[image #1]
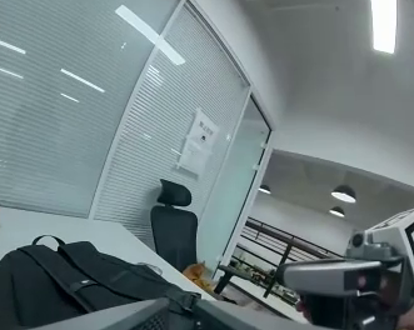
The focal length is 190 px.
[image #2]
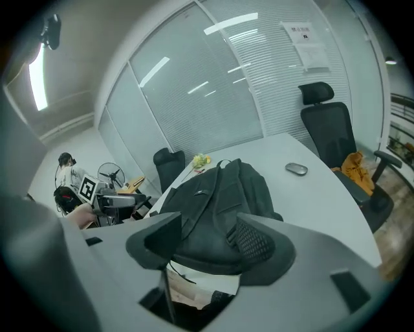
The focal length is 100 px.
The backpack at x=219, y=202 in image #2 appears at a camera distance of 0.23 m.
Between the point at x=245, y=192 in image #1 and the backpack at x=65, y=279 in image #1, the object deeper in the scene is the point at x=245, y=192 in image #1.
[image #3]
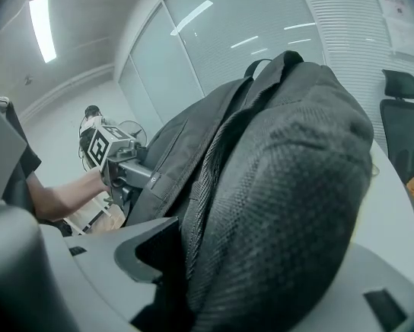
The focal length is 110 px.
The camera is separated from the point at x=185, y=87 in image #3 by 1.15 m.
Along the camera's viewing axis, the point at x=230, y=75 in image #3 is 0.81 m out.
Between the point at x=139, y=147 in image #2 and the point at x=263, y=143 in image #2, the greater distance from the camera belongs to the point at x=139, y=147 in image #2.
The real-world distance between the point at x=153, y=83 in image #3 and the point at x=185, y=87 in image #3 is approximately 0.65 m.
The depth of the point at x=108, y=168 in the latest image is 0.18 m.
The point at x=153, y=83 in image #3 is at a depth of 1.39 m.
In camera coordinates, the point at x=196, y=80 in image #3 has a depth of 1.01 m.
